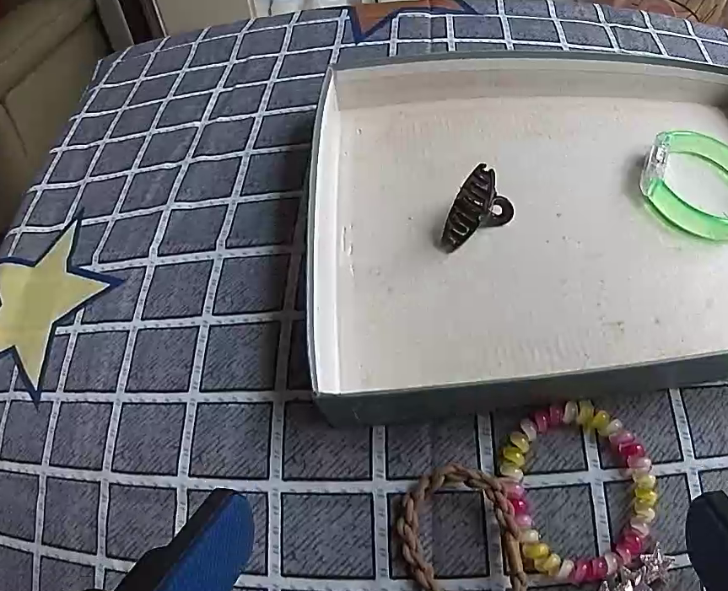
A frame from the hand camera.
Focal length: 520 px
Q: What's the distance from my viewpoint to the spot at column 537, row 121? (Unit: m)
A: 0.290
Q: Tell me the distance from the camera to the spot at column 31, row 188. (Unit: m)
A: 0.331
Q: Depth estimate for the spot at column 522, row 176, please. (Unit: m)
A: 0.266
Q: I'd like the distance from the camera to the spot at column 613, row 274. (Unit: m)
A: 0.225
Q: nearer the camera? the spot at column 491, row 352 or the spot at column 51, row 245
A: spot at column 491, row 352
